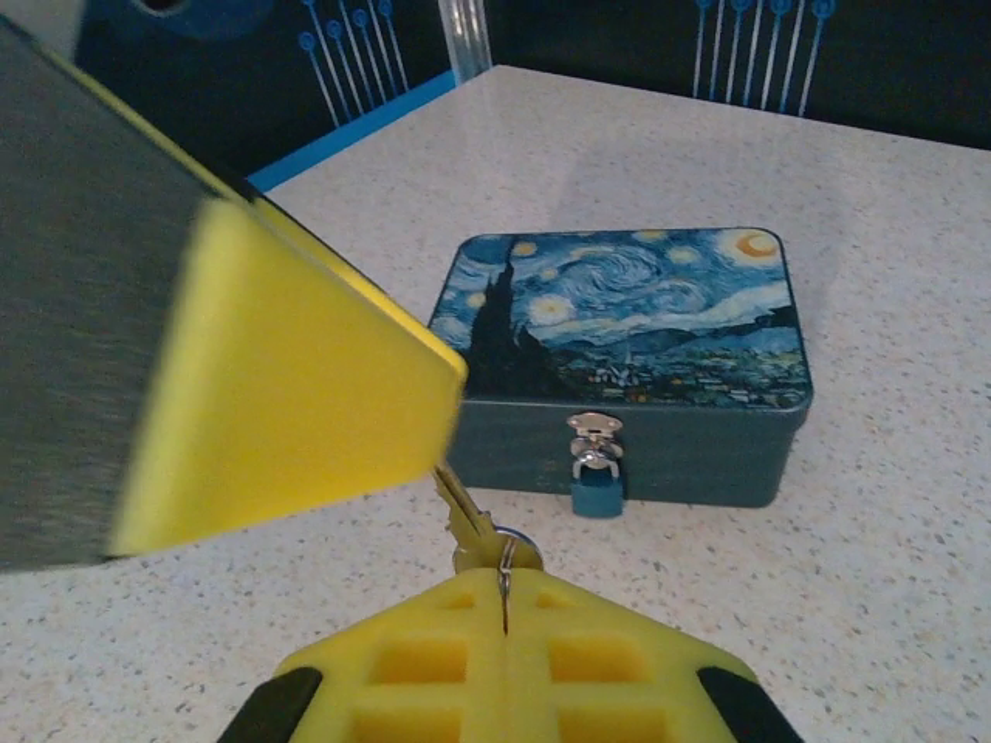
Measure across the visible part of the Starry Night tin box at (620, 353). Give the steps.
True span: about 14.1 cm
Edges: (618, 233), (623, 496)
Span in pixels = sqrt((623 - 618)^2 + (496 - 233)^2) = 263 px
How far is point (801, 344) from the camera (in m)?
0.26
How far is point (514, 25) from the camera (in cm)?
74.5
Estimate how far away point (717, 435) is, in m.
0.25
